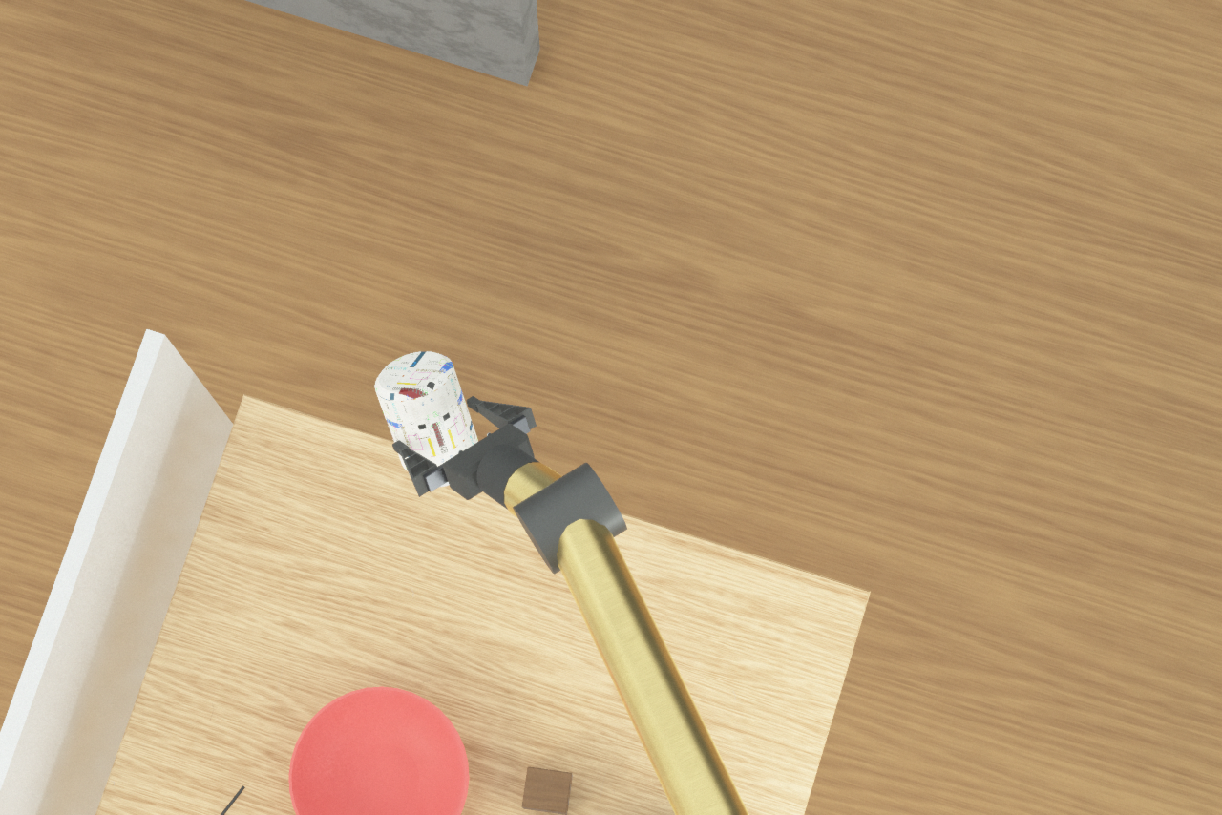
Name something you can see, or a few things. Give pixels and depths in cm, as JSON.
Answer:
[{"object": "jar", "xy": [426, 406], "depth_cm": 247.2}]

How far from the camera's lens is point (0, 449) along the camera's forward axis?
12.130ft

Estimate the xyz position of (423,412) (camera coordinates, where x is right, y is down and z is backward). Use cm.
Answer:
(-18.3, 0.5, -247.5)

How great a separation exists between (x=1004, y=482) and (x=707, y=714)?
1.12 metres

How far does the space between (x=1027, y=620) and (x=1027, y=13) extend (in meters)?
0.92

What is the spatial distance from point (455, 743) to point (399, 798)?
0.299 ft

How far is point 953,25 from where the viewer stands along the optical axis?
3827 mm

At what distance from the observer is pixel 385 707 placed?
2.67m

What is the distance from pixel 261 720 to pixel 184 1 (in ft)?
4.93

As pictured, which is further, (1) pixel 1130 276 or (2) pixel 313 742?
(1) pixel 1130 276

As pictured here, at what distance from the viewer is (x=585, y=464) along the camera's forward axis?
2328 mm

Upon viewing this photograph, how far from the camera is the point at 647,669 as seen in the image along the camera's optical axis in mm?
2202

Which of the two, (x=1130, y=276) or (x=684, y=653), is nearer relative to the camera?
(x=684, y=653)

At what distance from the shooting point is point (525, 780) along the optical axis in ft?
8.63

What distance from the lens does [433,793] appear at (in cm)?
267.2

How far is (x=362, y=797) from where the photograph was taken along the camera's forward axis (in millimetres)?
2677

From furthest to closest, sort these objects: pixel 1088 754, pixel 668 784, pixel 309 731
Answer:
1. pixel 1088 754
2. pixel 309 731
3. pixel 668 784

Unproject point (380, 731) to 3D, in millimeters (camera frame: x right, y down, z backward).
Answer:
(-244, 344, -2688)
